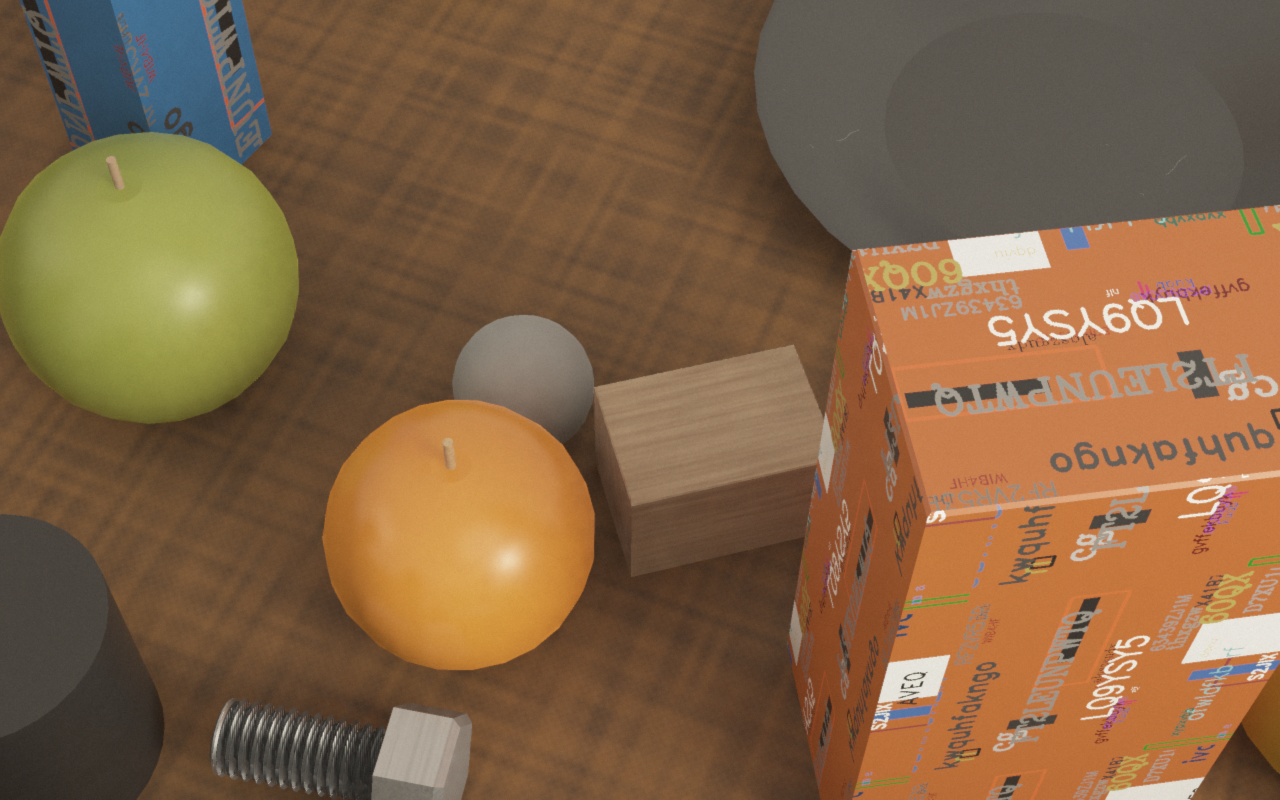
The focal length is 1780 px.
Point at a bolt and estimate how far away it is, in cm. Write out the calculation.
Pixel: (345, 752)
Edges: (210, 746), (469, 754)
Apparent span = sqrt((469 - 210)^2 + (754 - 746)^2) = 259 px
Physical span: about 6.3 cm
Distance from the camera = focal length * physical span / apparent span = 1780 * 6.3 / 259 = 43.3 cm
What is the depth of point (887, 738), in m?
0.382
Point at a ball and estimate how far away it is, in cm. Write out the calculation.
Pixel: (528, 372)
Edges: (466, 345), (592, 397)
Apparent span = sqrt((592 - 466)^2 + (397 - 345)^2) = 136 px
Physical span: about 3.7 cm
Distance from the camera = focal length * physical span / apparent span = 1780 * 3.7 / 136 = 48.4 cm
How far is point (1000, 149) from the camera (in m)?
0.578
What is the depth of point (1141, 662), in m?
0.370
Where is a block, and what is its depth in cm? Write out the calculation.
Pixel: (708, 458)
Edges: (692, 366), (735, 552)
Apparent span = sqrt((735 - 692)^2 + (552 - 366)^2) = 191 px
Physical span: about 5.3 cm
Distance from the camera = focal length * physical span / apparent span = 1780 * 5.3 / 191 = 49.4 cm
